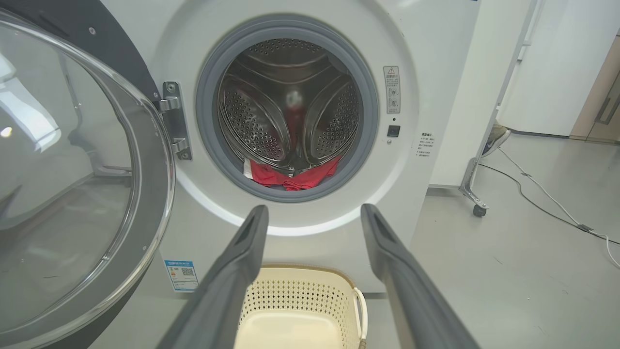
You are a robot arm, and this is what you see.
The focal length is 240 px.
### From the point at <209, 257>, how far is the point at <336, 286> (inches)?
About 12.0 inches.

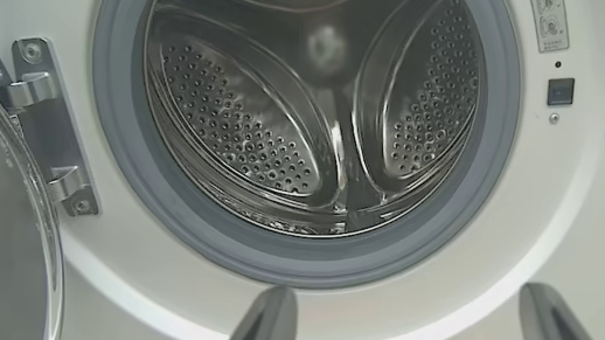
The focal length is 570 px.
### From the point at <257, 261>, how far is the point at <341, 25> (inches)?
About 8.7 inches.

